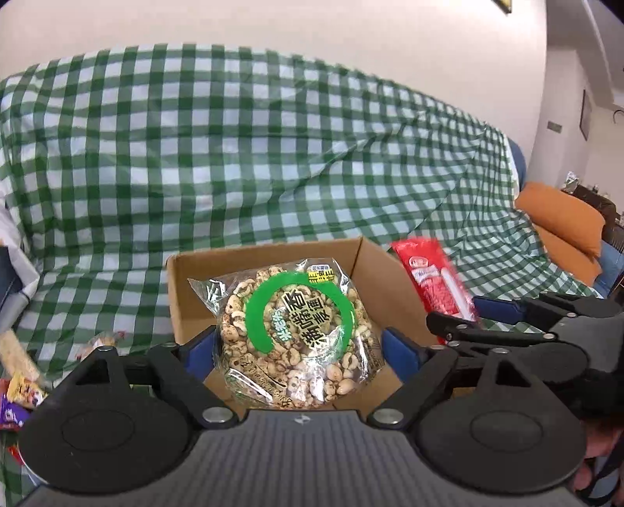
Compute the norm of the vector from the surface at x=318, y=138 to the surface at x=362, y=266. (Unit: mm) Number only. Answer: 344
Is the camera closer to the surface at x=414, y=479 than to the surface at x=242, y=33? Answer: Yep
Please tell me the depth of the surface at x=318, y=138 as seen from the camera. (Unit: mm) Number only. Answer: 605
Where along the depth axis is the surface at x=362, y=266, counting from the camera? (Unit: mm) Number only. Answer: 413
